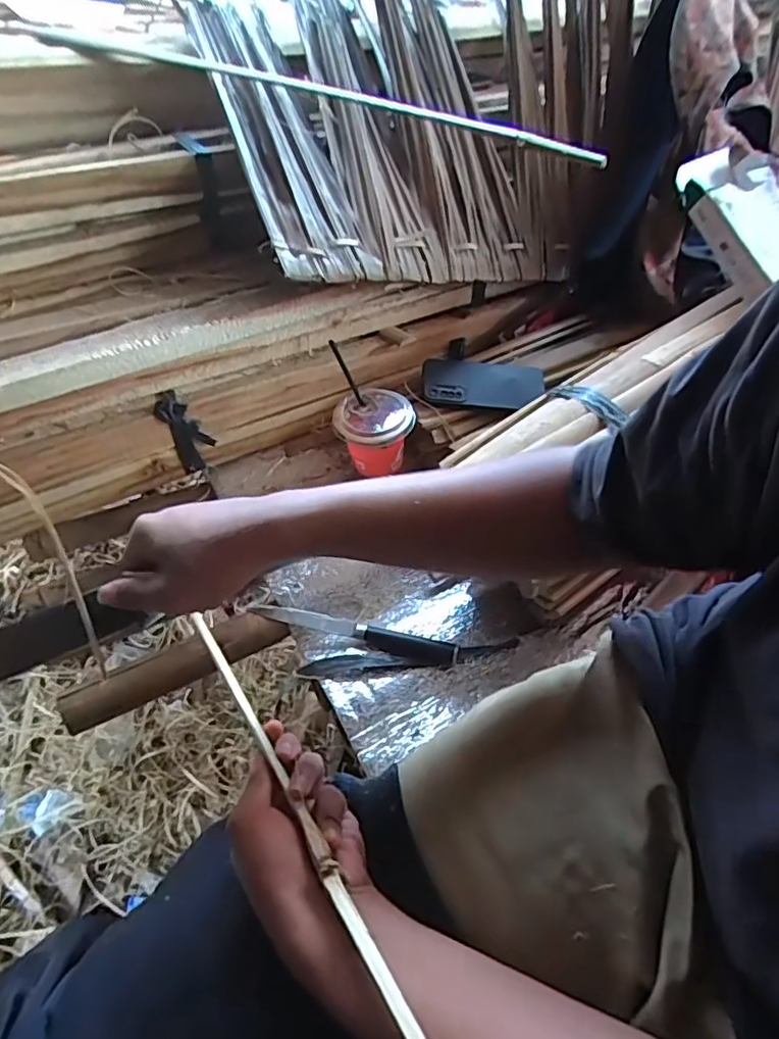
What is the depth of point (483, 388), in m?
0.76
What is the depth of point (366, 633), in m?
0.61
